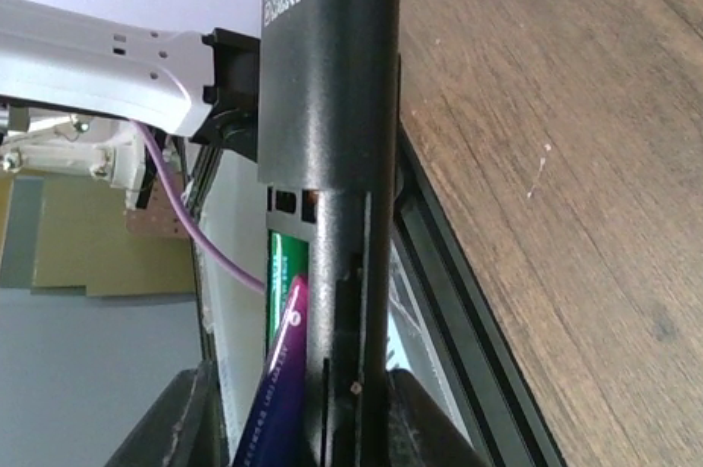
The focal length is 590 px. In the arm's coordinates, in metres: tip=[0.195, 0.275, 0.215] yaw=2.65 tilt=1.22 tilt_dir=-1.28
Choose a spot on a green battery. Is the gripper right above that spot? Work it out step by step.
Green battery: at (287, 252)
Going straight down, the gripper lands: right of the picture
Error right in the picture ≈ 0.012 m (as if seen from straight overhead; perspective puts the point's pixel left of the landing spot)
Error up in the picture ≈ 0.022 m
Picture right, in the arm's axes = (cos(yaw), sin(yaw)) = (cos(2.65), sin(2.65)) = (-0.882, 0.472)
Picture up, in the arm's axes = (-sin(yaw), cos(yaw)) = (-0.472, -0.882)
Move = error right * picture right + error up * picture up = 0.012 * (-0.882, 0.472) + 0.022 * (-0.472, -0.882) = (-0.021, -0.014) m
Target = tip + move = (0.195, 0.275) + (-0.021, -0.014) = (0.174, 0.261) m
Distance to move = sqrt((-0.021)^2 + (-0.014)^2) = 0.025 m
Lined up (within 0.02 m)? 0.025 >= 0.02, so no
